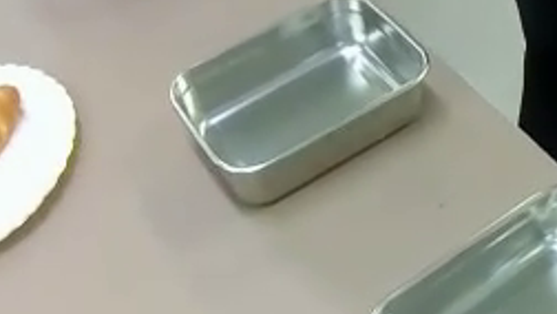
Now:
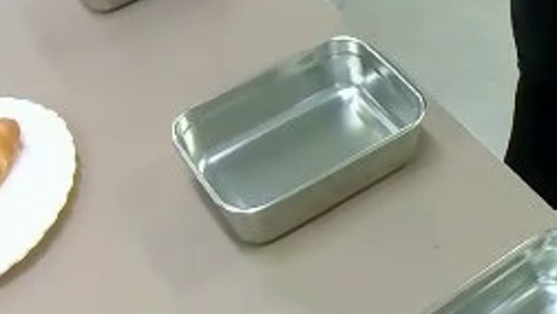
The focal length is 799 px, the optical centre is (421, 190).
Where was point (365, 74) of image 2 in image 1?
[368, 32]
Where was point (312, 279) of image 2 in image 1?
[314, 240]
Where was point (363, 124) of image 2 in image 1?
[366, 83]
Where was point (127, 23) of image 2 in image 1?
out of view
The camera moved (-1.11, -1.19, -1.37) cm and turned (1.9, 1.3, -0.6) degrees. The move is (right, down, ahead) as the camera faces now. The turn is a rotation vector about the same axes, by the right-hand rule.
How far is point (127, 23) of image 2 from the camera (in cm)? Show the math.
In image 1: out of view, so can't triangulate
Estimated depth ~ 77.9 cm
